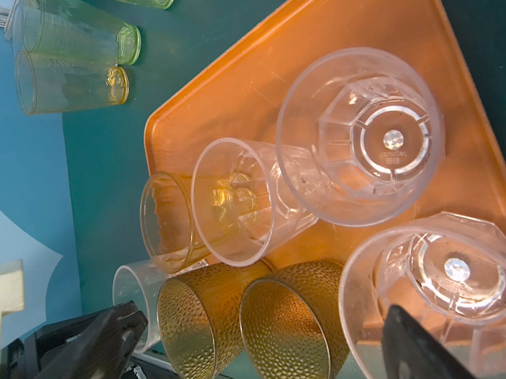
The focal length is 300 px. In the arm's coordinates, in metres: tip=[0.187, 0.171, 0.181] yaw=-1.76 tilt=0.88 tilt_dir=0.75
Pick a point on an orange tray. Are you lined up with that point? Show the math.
Orange tray: at (371, 2)
Where the gripper would land if it went straight down: (350, 260)
Gap right in the image ≈ -0.022 m (measured in the arm's xy plane; from this camera angle, the point appears right of the landing spot)
Gap up in the image ≈ 0.160 m
Image right, in the arm's axes = (cos(yaw), sin(yaw)) = (cos(-1.76), sin(-1.76)) = (-0.188, -0.982)
Image up, in the arm's axes = (-sin(yaw), cos(yaw)) = (0.982, -0.188)
Move = gap right * image right + gap up * image up = -0.022 * (-0.188, -0.982) + 0.160 * (0.982, -0.188) = (0.161, -0.008) m
Target = tip + move = (0.187, 0.171) + (0.161, -0.008) = (0.348, 0.163) m
Length of the move = sqrt(0.161^2 + (-0.008)^2) = 0.161 m
Lined up (within 0.02 m)? 0.161 >= 0.02, so no
